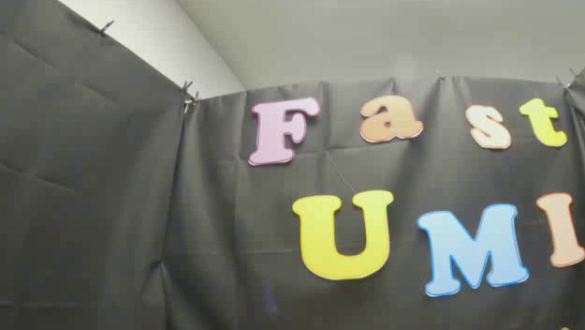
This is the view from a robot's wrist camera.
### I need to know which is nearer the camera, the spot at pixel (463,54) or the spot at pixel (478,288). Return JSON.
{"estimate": "spot at pixel (478,288)"}

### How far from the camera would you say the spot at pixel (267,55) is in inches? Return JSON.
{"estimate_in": 125.0}

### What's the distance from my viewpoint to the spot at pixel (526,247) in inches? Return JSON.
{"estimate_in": 31.4}

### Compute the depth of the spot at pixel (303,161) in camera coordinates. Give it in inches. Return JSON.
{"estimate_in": 48.7}

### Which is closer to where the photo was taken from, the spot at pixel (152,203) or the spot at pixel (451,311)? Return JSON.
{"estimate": "spot at pixel (451,311)"}

